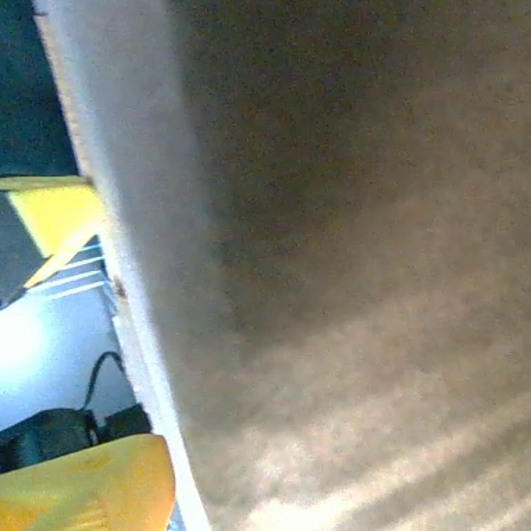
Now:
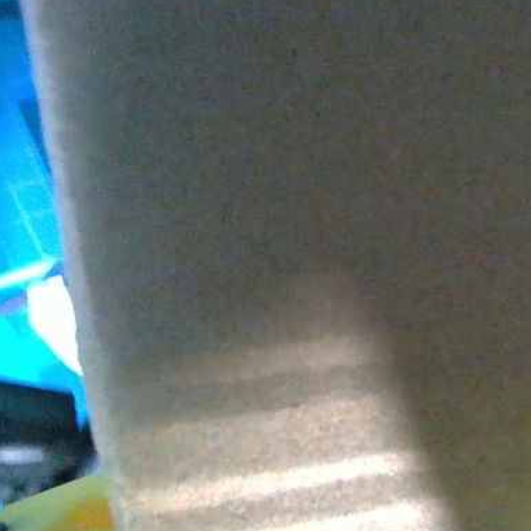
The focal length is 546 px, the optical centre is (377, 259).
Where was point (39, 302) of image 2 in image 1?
out of view
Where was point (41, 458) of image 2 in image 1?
out of view
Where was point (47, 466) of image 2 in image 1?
out of view
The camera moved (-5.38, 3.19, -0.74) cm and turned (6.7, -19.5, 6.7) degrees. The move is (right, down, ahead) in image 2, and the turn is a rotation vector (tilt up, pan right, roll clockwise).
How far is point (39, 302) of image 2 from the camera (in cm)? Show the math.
In image 1: out of view, so can't triangulate
Estimated depth ≈ 29.6 cm
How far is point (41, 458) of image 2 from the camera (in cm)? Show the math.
In image 1: out of view, so can't triangulate
Estimated depth ≈ 30.6 cm
